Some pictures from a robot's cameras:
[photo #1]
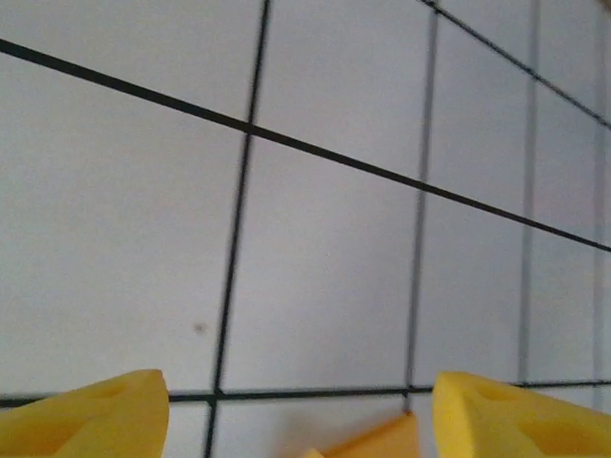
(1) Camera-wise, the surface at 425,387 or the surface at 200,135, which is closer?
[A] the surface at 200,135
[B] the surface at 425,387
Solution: [A]
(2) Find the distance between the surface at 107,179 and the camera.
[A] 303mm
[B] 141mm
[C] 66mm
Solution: [B]
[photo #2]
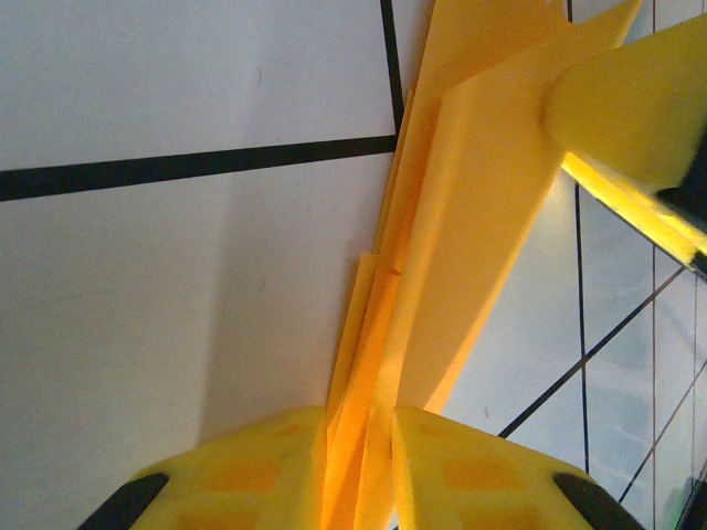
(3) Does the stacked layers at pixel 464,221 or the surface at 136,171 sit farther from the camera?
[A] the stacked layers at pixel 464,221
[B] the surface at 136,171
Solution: [A]
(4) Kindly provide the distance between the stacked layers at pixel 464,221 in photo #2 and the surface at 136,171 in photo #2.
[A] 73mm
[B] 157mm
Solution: [A]
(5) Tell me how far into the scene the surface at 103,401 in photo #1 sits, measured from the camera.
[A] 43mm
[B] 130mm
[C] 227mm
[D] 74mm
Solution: [D]
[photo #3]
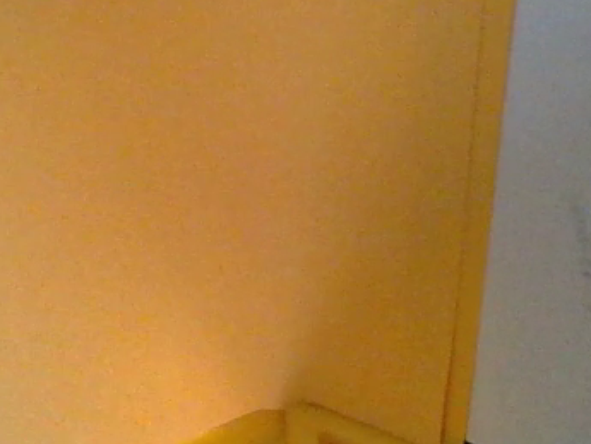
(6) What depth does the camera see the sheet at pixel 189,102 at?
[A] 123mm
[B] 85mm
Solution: [B]
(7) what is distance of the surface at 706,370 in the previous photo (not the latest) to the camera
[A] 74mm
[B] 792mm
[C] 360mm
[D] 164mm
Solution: [C]
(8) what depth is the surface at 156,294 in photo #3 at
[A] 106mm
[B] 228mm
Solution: [A]
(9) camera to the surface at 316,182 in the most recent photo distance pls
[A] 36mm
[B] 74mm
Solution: [B]
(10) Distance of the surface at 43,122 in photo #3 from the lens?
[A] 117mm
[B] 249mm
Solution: [A]
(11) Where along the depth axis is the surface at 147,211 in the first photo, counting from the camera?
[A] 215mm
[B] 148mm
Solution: [B]
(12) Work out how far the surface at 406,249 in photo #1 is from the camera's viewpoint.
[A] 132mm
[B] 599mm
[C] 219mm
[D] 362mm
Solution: [C]
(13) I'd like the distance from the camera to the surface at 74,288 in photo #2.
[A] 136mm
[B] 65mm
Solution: [B]
